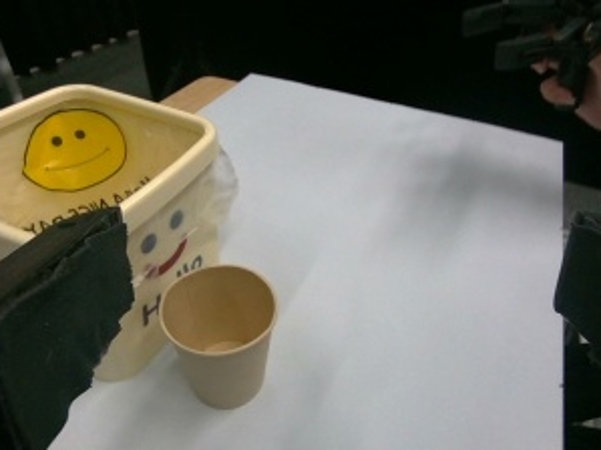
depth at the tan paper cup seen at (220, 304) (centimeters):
32.0
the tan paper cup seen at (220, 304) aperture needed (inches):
2.7
